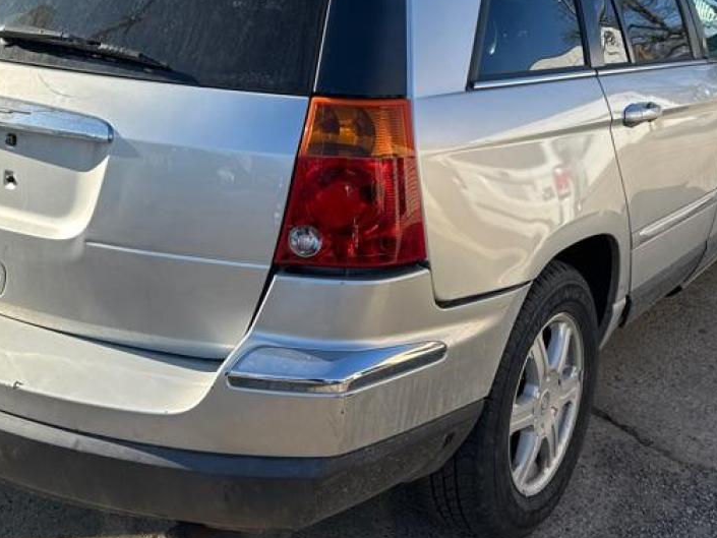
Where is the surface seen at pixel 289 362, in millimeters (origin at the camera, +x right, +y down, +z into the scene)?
(-140, 191, 2253)

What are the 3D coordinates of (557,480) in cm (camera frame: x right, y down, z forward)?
(59, 62, 318)

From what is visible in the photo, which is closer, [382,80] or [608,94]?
[382,80]

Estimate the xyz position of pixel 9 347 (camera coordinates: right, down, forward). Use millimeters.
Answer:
(-782, 173, 2502)

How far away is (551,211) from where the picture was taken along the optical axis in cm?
278

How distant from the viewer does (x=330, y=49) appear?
228cm

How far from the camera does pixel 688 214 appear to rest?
3816 millimetres

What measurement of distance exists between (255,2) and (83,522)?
5.38 ft

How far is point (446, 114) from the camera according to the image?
2427 mm

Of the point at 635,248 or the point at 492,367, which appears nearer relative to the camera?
the point at 492,367

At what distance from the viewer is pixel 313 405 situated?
225 cm

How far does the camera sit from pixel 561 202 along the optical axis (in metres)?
2.83

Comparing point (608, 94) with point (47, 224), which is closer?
point (47, 224)

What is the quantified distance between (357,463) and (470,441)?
51 centimetres

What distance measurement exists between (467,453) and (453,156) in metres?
0.82

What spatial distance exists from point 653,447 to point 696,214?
2.89 ft

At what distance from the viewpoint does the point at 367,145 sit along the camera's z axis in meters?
2.27

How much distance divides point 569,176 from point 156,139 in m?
1.15

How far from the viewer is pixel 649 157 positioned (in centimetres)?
335

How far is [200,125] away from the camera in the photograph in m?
2.26

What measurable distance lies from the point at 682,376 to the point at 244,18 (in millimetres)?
2602
